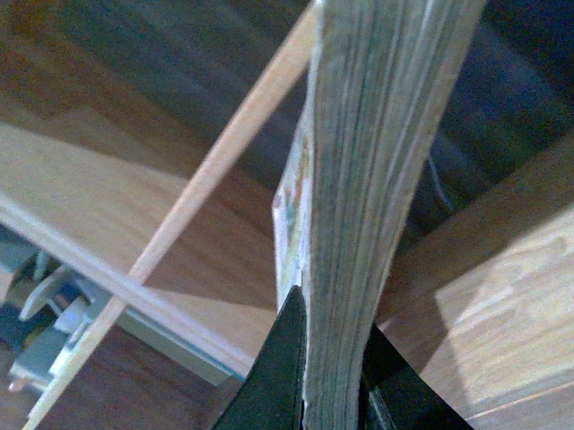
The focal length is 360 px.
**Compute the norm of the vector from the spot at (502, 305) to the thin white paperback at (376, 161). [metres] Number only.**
0.406

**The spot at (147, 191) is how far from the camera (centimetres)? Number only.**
42.8

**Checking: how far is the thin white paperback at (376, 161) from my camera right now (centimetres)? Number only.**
5.9

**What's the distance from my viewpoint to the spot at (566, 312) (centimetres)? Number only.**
32.4

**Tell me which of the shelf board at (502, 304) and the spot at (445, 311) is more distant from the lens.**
spot at (445, 311)

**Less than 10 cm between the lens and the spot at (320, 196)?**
yes

